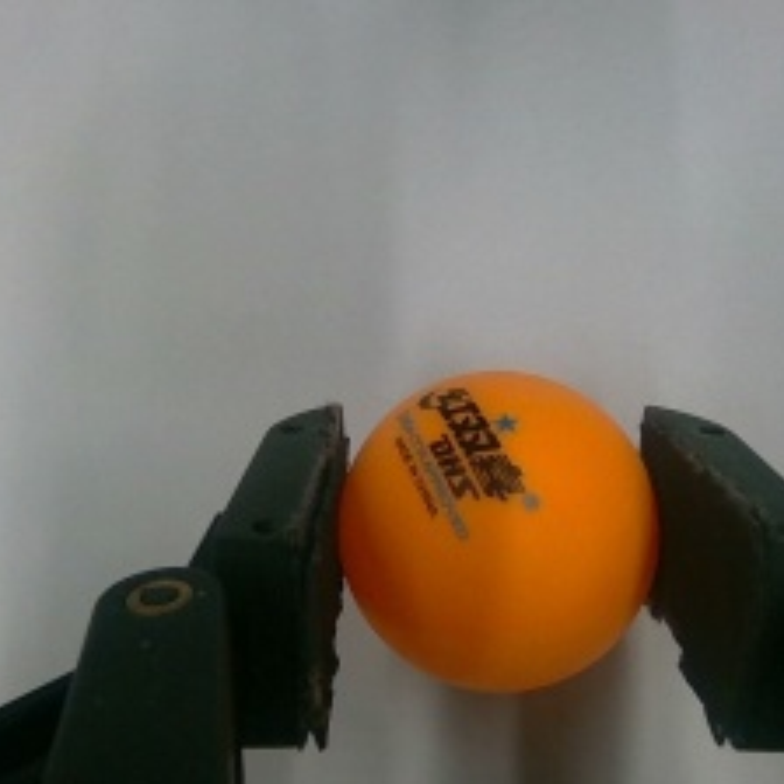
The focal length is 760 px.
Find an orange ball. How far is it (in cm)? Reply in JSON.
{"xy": [495, 502], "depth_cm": 7.1}
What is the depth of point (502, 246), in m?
0.14
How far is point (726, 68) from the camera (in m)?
0.14
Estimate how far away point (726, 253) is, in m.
0.13
